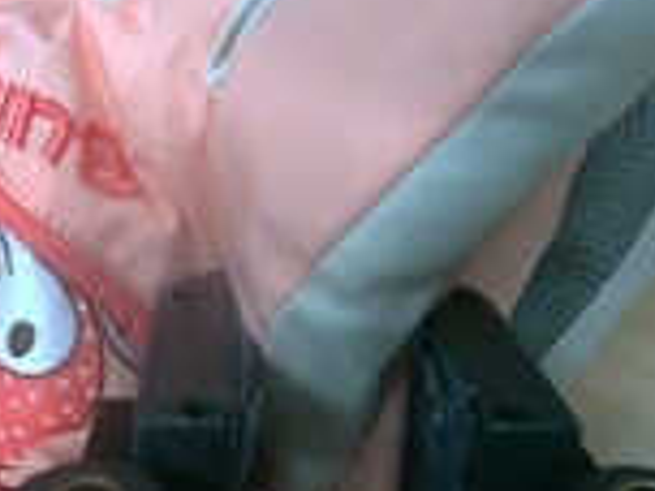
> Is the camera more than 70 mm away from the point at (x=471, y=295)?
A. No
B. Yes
B.
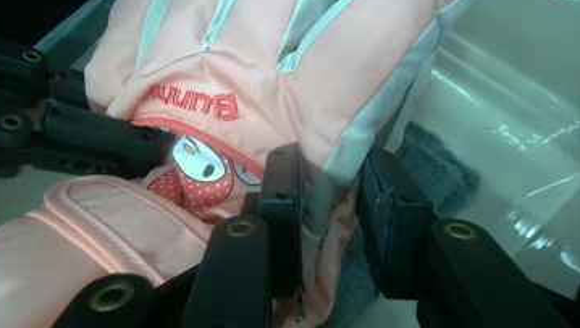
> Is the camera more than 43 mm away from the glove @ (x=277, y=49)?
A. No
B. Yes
B.
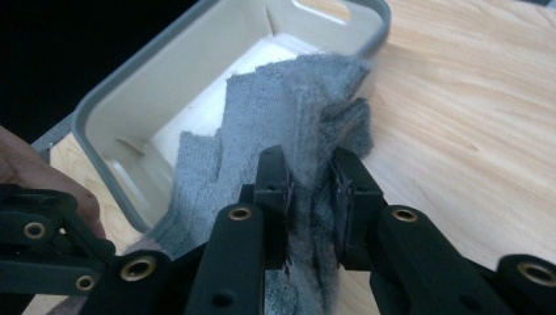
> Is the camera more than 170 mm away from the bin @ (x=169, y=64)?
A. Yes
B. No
A.
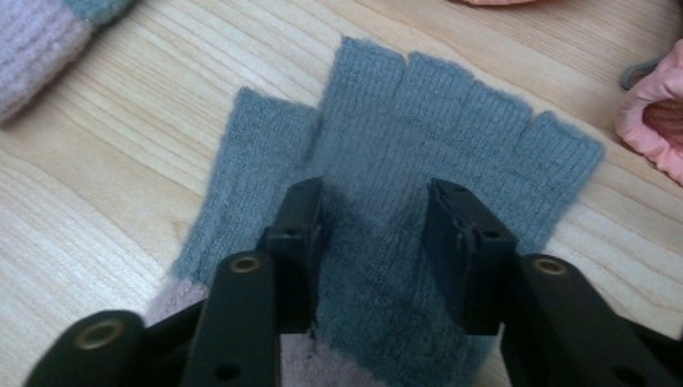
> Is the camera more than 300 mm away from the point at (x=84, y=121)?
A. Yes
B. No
B.
